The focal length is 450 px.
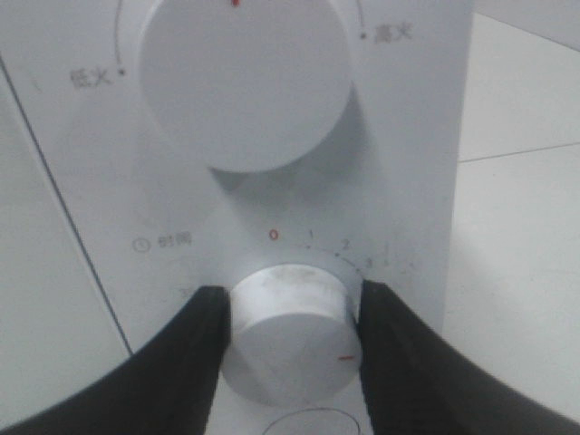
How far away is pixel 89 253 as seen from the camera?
114 millimetres

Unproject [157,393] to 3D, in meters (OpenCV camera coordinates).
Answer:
(-0.020, 0.030, 0.069)

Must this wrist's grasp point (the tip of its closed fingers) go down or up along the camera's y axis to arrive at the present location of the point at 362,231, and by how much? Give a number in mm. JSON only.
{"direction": "up", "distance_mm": 23}

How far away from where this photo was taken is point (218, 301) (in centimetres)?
10.7

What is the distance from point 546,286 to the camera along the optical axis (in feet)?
0.90

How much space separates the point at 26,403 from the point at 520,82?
0.60 m

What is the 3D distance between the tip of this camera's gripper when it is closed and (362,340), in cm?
1.9

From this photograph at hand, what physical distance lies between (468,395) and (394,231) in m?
0.05

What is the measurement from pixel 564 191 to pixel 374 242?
0.30 metres

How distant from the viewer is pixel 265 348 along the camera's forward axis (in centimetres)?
11.1

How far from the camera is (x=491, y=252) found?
30.5 centimetres

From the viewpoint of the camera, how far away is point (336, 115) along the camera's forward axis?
0.08 metres

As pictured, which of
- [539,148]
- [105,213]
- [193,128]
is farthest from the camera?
[539,148]

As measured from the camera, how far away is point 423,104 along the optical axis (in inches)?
4.00

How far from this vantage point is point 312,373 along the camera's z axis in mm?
116

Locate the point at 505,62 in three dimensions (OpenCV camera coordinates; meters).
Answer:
(0.298, -0.190, 0.635)

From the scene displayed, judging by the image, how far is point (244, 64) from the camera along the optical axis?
0.253 ft

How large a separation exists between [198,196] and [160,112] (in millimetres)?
31

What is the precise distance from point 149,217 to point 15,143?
0.104 ft

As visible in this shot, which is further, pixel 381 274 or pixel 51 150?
pixel 381 274

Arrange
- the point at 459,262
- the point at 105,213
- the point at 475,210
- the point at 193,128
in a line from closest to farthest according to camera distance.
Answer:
1. the point at 193,128
2. the point at 105,213
3. the point at 459,262
4. the point at 475,210

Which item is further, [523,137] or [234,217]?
[523,137]

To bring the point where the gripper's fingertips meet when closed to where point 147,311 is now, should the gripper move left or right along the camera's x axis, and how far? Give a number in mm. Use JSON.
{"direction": "left", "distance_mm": 40}

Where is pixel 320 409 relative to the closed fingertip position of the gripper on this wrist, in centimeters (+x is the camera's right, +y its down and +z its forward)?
(1.0, 3.9, 3.3)

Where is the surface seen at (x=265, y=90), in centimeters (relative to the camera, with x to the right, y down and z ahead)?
(-0.4, -1.9, 7.9)

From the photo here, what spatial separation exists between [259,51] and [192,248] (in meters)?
0.06

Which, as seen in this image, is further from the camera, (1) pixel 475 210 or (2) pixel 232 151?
(1) pixel 475 210
